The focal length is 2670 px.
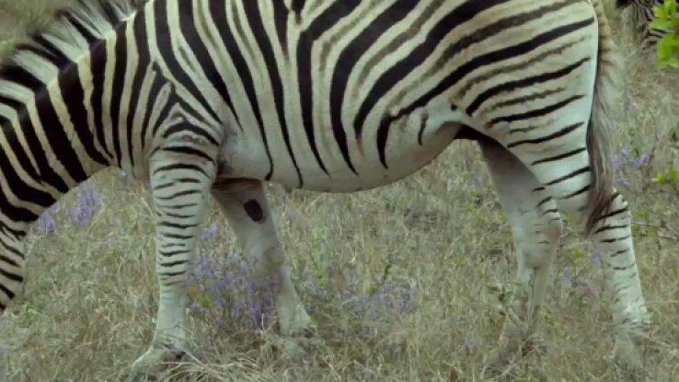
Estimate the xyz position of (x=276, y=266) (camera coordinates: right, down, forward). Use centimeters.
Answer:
(-24, 29, 1030)

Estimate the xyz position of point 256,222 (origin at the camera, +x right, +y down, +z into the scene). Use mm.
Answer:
(-324, 122, 10400)

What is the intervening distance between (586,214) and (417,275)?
1613mm

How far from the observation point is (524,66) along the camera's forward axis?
30.0 ft

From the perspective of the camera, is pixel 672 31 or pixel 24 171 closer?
pixel 672 31

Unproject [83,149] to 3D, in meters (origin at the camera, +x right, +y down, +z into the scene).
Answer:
(-0.95, -0.15, 9.91)

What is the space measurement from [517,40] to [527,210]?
1145 millimetres

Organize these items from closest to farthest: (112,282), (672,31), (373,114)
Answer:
(672,31) → (373,114) → (112,282)

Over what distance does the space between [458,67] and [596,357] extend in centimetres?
111

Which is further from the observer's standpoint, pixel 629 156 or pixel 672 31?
pixel 629 156

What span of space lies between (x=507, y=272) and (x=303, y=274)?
932 millimetres

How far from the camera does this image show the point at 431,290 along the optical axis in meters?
10.6

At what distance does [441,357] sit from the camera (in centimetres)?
939

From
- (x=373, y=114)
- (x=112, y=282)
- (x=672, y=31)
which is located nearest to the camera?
(x=672, y=31)

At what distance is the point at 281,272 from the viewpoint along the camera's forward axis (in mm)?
10288

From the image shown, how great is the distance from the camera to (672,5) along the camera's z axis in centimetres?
663

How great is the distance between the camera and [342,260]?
36.9 feet

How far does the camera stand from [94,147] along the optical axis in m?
9.91

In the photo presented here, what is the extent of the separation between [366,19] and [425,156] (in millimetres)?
574

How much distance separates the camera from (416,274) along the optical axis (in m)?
11.0

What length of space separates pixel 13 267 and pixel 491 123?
1894mm

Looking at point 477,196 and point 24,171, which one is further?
point 477,196

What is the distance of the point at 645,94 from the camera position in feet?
51.7
